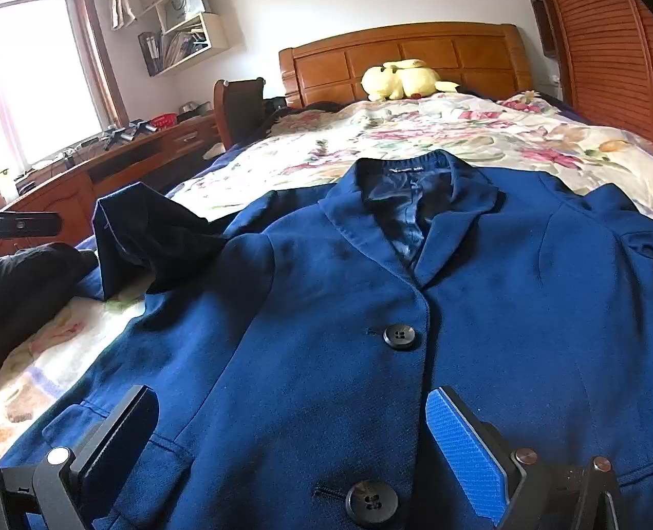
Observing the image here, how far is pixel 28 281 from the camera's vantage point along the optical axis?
28.9cm

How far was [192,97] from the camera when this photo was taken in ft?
6.292

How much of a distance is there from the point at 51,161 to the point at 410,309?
1739mm

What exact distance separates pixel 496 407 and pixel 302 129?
1379 millimetres

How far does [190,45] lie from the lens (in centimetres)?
153.6

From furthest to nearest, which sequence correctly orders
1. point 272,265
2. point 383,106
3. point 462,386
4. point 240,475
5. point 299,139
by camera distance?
point 383,106
point 299,139
point 272,265
point 462,386
point 240,475

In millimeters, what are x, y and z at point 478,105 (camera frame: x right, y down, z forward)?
(622, -652, 1065)

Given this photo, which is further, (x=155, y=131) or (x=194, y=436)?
(x=155, y=131)

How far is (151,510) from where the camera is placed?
92 mm

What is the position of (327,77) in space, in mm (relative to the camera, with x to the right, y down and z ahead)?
(28, -1066, 1582)

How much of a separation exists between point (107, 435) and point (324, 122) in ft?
4.779

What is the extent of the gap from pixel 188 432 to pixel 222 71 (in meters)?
2.240

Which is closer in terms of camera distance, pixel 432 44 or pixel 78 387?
pixel 78 387

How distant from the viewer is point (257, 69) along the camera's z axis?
173.4 cm

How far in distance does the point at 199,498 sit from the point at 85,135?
6.601ft

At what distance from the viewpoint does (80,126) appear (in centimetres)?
130.3

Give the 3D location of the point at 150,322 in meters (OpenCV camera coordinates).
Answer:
(-0.144, 0.045, 0.230)

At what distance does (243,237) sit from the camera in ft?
1.026

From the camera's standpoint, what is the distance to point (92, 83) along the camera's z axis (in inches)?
50.99

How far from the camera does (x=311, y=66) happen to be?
1.584 m

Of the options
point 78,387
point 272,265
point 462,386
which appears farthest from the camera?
point 272,265

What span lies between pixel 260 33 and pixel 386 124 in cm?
123.2

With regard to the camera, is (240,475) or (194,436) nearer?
(240,475)
